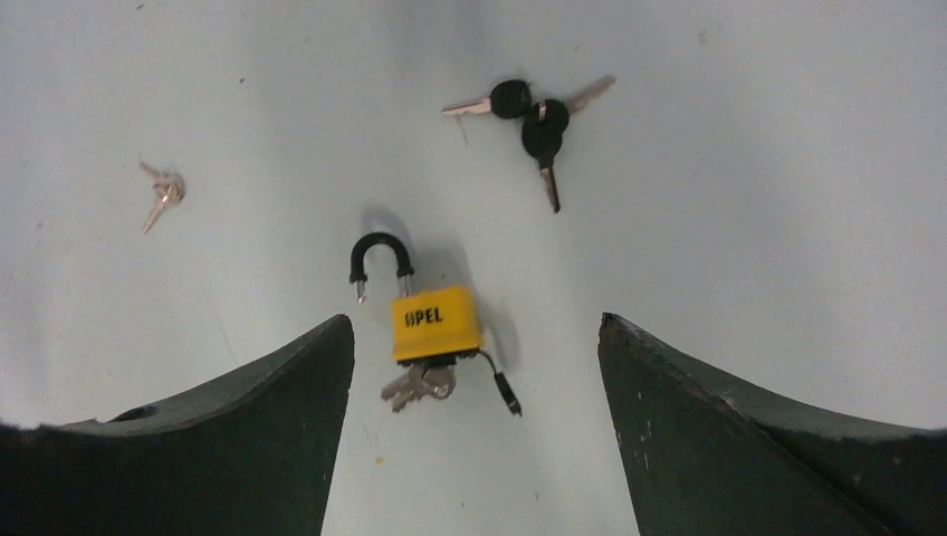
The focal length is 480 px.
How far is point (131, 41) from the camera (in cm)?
34.9
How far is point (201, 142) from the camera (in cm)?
32.9
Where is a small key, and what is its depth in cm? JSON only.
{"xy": [507, 101], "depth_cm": 27.3}
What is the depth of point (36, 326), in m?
0.358
